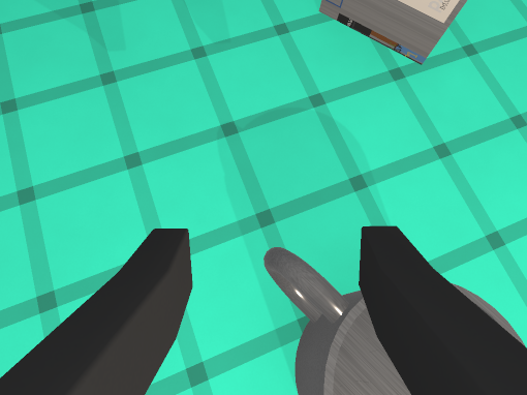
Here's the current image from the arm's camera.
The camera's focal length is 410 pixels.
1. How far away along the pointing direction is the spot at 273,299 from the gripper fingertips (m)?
0.081
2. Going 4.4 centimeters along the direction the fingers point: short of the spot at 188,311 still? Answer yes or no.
Yes
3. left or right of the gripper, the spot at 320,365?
right
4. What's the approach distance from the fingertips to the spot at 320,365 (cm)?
1.5
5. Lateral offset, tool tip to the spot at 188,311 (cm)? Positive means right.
-4.3
